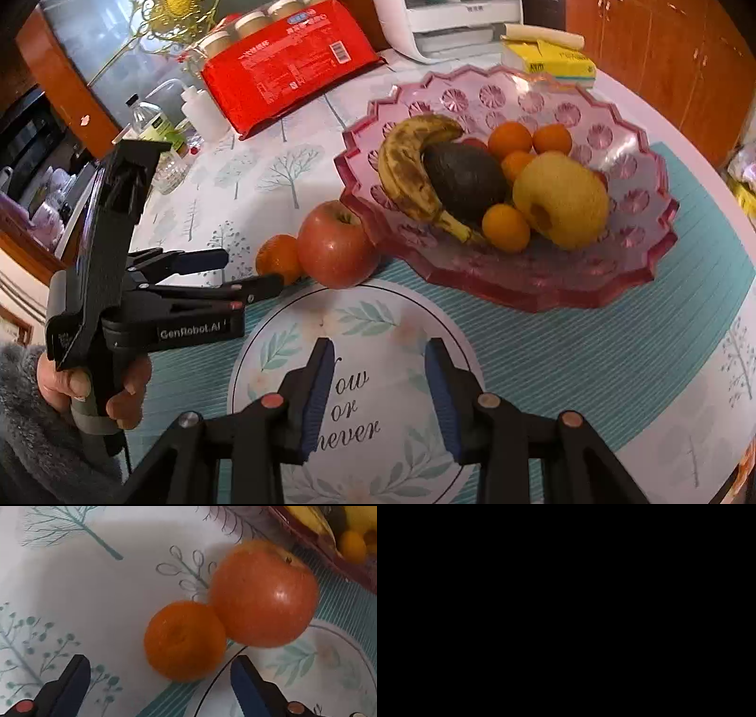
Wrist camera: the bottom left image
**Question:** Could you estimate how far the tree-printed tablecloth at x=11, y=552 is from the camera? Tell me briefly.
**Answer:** It's roughly 0.173 m from the lens.

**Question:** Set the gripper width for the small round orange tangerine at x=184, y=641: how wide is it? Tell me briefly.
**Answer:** I'd estimate 0.044 m.

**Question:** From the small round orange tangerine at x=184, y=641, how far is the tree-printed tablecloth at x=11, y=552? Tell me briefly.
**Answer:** The distance is about 0.160 m.

